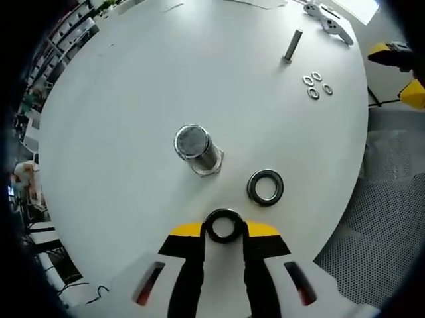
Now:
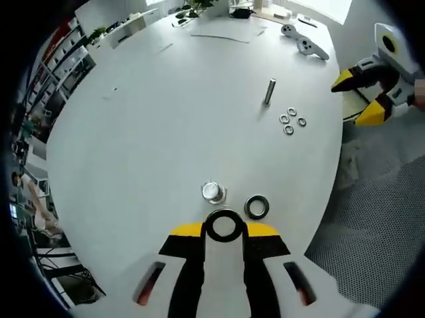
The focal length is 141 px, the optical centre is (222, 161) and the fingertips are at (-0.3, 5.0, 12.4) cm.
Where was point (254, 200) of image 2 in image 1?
[262, 176]
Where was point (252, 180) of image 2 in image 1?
[261, 153]
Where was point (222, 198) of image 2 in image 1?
[216, 166]
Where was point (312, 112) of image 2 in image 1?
[339, 82]
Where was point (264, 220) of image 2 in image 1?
[274, 207]
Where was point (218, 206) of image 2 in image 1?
[209, 179]
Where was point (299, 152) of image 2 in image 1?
[325, 122]
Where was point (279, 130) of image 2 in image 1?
[302, 92]
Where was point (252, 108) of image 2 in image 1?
[269, 64]
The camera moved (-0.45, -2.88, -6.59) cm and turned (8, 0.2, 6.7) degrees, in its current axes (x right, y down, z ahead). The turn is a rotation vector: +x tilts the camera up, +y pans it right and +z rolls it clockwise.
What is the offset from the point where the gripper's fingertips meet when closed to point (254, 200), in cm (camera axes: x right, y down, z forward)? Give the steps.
Same point in image 1: (262, 176)
Lens distortion: small
Corrected for the turn = (262, 176) rotated by (-8, -0.2, -6.7) degrees = (265, 191)
Disparity in x = 265 - 254 = 11 px
Pixels from centre = 265 - 222 = 43 px
Depth = (focal length × move right - pixels from centre × move ahead) / disparity = (141 × (-0.45) - 43 × (-6.59)) / 11 = (-63.45 - (-283.37)) / 11 = 219.92 / 11 = 20.0 cm
Right of the camera ≈ 4.8 cm
Down from the camera ≈ 5.8 cm
From the fingertips = (right, down, depth) - fingertips = (4.8, 5.8, 20.0) - (-0.3, 5.0, 12.4) = (5.1, 0.8, 7.6) cm
Is that point where the fingertips would close? no
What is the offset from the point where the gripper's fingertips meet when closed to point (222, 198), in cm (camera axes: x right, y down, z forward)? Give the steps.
Same point in image 1: (216, 166)
Lens distortion: too large to triangulate
Depth ≈ 18.7 cm
Right of the camera ≈ 0.1 cm
Down from the camera ≈ 5.1 cm
From the fingertips = (right, down, depth) - fingertips = (0.1, 5.1, 18.7) - (-0.3, 5.0, 12.4) = (0.4, 0.1, 6.3) cm
Is that point where the fingertips would close? no
